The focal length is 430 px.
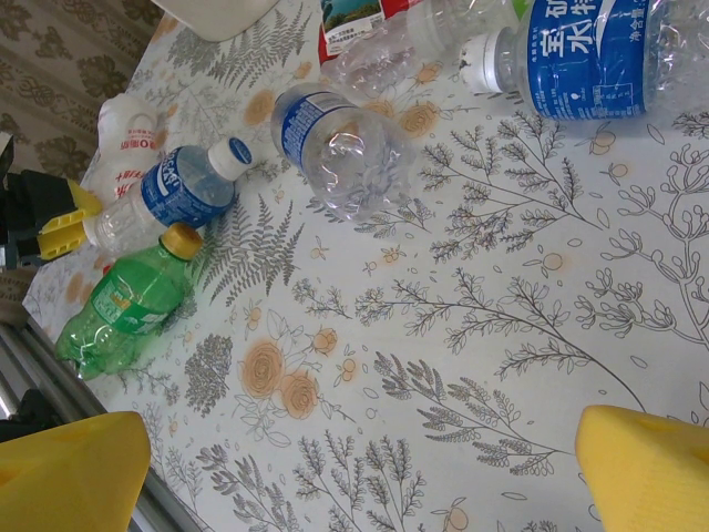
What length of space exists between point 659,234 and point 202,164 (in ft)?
1.027

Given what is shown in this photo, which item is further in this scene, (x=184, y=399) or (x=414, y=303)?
(x=184, y=399)

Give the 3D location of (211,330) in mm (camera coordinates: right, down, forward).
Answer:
(-119, 53, 351)

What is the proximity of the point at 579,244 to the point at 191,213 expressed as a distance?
0.943ft

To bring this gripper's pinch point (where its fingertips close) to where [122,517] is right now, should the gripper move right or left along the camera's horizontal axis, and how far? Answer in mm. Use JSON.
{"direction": "left", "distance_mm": 48}

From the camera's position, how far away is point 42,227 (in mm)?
392

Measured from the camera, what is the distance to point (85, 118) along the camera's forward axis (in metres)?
0.668

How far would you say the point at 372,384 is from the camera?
0.828ft

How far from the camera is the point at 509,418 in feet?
0.673

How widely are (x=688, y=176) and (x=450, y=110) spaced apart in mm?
141

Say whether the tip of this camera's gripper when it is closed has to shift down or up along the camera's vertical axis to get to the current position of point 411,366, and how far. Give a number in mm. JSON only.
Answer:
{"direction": "down", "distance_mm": 21}

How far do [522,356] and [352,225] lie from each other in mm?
142

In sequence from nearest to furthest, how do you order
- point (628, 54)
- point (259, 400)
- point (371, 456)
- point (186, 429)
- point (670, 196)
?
1. point (628, 54)
2. point (670, 196)
3. point (371, 456)
4. point (259, 400)
5. point (186, 429)

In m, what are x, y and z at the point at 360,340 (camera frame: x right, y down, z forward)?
(0.002, 0.046, 0.266)

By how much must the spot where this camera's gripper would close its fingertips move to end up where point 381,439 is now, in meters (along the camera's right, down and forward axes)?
(0.012, 0.060, 0.145)

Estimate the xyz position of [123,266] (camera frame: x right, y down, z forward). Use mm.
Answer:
(-190, 1, 348)

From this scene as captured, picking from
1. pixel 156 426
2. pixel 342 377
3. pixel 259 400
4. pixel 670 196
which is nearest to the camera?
pixel 670 196

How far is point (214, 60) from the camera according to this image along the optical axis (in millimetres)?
503

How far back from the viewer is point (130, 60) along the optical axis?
0.695m

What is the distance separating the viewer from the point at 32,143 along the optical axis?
2.052 ft

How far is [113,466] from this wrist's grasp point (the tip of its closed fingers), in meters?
0.049

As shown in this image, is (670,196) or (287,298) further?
(287,298)

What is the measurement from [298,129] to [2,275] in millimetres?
614

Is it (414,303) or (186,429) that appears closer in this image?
(414,303)

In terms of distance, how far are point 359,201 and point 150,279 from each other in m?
0.201

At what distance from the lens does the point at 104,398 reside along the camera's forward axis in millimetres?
411

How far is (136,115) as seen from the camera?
1.638 ft
